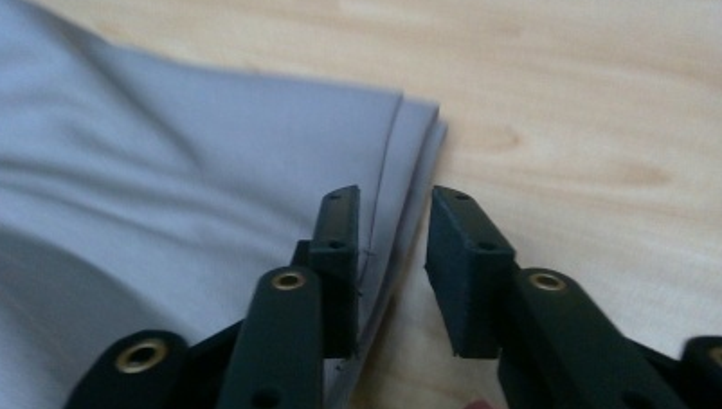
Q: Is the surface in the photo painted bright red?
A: No, it is light wood-coloured.
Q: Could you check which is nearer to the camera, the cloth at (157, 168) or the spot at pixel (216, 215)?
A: The spot at pixel (216, 215).
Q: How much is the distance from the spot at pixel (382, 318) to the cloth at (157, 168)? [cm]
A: 11.6 centimetres.
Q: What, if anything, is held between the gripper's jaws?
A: Nothing is clamped; the jaws are open by the fabric's edge.
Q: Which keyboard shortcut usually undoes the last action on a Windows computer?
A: Ctrl+Z
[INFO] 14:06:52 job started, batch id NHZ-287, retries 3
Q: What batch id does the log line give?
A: NHZ-287
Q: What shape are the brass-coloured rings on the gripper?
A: The brass-coloured rings are round.
